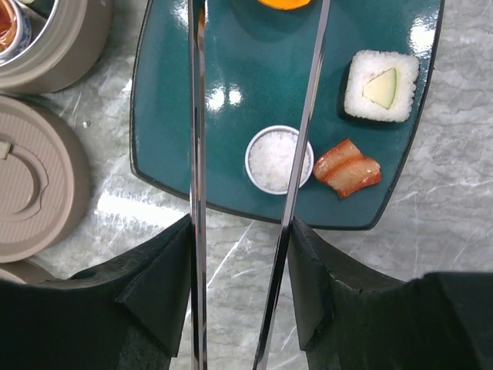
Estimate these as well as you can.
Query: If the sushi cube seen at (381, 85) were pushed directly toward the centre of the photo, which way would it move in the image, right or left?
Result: left
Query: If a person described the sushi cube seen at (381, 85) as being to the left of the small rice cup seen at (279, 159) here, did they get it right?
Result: no
